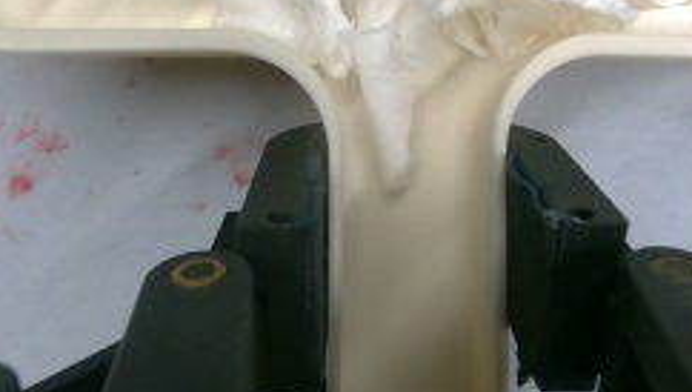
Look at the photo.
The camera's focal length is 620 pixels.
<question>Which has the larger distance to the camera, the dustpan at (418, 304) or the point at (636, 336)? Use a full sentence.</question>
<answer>Ranking the dustpan at (418, 304) and the point at (636, 336) by depth, the farther comes out as the dustpan at (418, 304).</answer>
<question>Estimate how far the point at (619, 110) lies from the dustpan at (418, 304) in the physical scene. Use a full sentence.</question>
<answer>In the real scene, the dustpan at (418, 304) and the point at (619, 110) are separated by 54mm, point to point.</answer>
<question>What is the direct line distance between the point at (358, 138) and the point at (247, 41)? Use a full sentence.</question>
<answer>A string stretched from the point at (358, 138) to the point at (247, 41) would measure 22mm.</answer>
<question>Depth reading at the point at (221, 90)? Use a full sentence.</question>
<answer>In camera coordinates, the point at (221, 90) has a depth of 112mm.</answer>
